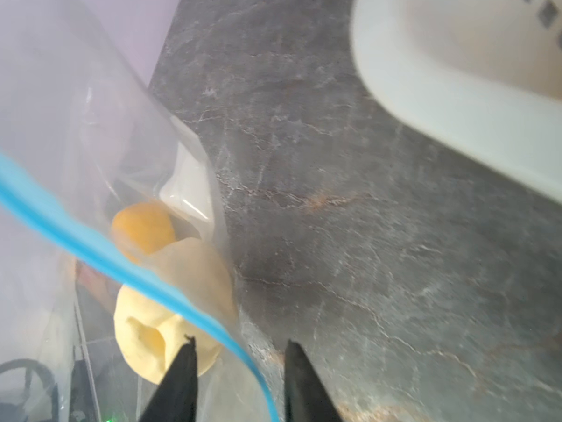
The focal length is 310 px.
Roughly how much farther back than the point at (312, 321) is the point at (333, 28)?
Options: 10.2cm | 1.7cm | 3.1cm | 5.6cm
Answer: 3.1cm
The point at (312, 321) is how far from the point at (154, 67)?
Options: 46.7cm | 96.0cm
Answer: 46.7cm
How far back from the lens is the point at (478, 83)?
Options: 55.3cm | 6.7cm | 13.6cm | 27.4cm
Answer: 6.7cm
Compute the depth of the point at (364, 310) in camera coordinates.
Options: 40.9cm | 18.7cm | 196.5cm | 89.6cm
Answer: 18.7cm
